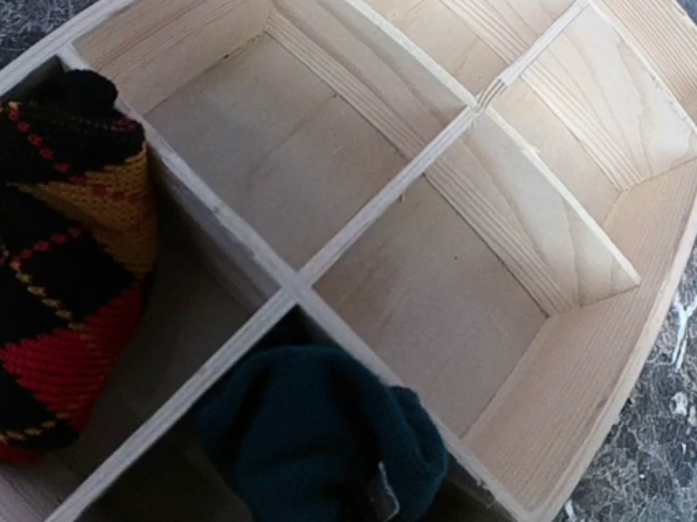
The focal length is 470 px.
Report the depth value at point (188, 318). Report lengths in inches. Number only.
5.1
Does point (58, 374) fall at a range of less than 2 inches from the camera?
no
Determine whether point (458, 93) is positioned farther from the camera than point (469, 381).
no
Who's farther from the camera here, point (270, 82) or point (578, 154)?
point (578, 154)
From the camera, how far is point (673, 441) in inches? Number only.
6.9
